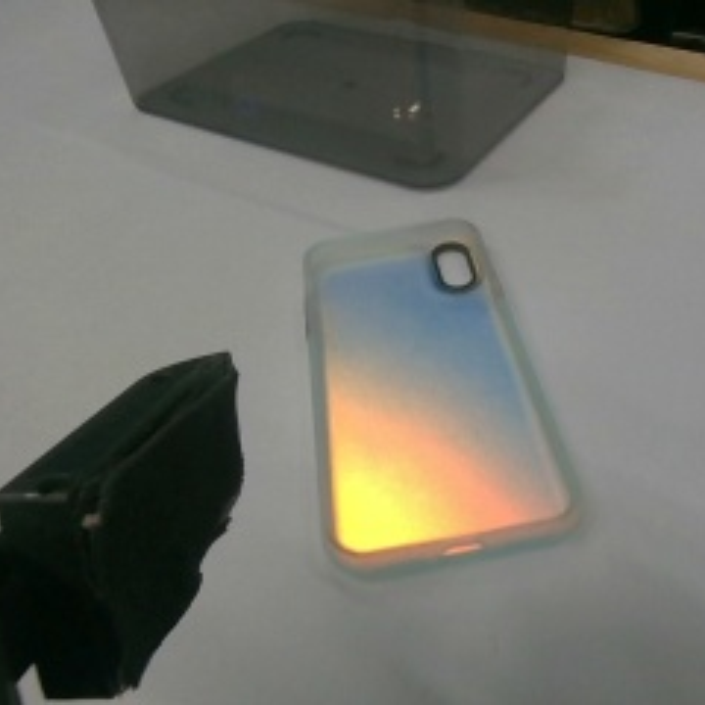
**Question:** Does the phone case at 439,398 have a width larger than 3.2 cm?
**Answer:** Yep

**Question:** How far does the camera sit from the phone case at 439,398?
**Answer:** 0.219 m

